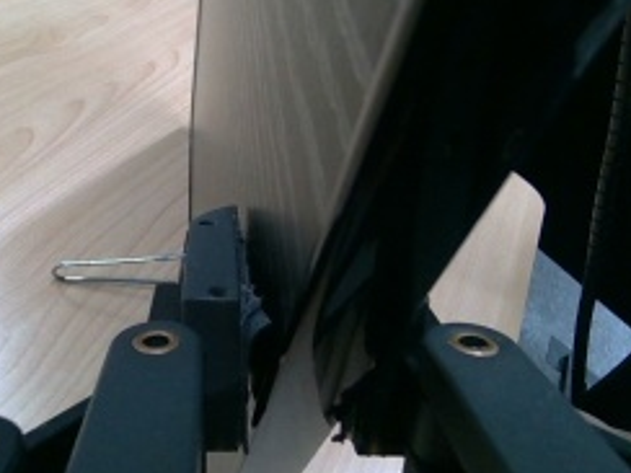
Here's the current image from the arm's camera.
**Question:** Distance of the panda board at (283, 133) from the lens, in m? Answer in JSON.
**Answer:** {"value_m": 0.088}

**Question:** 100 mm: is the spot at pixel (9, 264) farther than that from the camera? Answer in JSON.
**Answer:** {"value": true}

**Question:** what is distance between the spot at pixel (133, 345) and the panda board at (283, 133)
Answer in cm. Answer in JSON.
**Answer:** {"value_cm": 3.9}

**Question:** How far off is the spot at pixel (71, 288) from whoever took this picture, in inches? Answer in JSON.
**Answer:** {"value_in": 10.9}

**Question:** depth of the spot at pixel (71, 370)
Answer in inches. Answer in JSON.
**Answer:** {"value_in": 9.9}

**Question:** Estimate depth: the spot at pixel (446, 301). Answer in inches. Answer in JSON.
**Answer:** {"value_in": 16.9}

